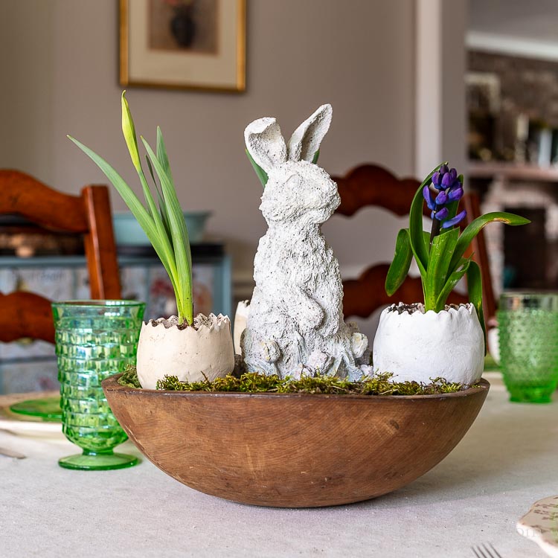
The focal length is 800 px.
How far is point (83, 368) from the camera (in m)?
0.753
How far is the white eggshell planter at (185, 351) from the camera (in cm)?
60.1
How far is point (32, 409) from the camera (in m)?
0.979
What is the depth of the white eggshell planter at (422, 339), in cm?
61.1
